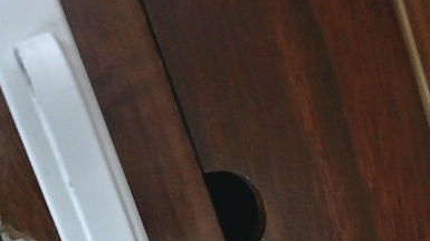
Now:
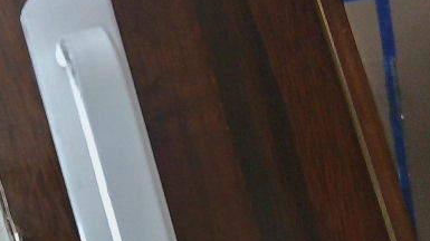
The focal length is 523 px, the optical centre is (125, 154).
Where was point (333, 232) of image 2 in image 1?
[388, 214]
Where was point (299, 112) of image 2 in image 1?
[346, 59]
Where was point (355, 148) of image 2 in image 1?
[416, 103]
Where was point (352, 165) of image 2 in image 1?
[412, 126]
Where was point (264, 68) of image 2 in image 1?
[298, 1]
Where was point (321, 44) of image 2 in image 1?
out of view
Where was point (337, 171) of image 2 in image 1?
[394, 134]
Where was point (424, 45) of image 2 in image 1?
out of view
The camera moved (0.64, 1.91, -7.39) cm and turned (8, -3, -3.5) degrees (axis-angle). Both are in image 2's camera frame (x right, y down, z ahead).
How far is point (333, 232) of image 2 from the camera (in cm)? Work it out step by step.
Same point in image 1: (388, 214)
Lens distortion: small
Without the rotation = (388, 214) rotated by (-8, 3, 3.5) degrees = (425, 311)
Disparity in x = 425 - 333 = 92 px
Pixels from centre = 425 - 125 = 300 px
Depth = (focal length × move right - pixels from centre × move ahead) / disparity = (523 × 0.64 - 300 × (-7.39)) / 92 = (334.72 - (-2217)) / 92 = 2551.72 / 92 = 27.7 cm
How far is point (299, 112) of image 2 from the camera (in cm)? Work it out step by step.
Same point in image 1: (346, 59)
Lens distortion: small
Without the rotation = (346, 59) rotated by (-8, 3, 3.5) degrees = (379, 146)
Disparity in x = 379 - 299 = 80 px
Pixels from centre = 379 - 125 = 254 px
Depth = (focal length × move right - pixels from centre × move ahead) / disparity = (523 × 0.64 - 254 × (-7.39)) / 80 = (334.72 - (-1877.06)) / 80 = 2211.78 / 80 = 27.6 cm
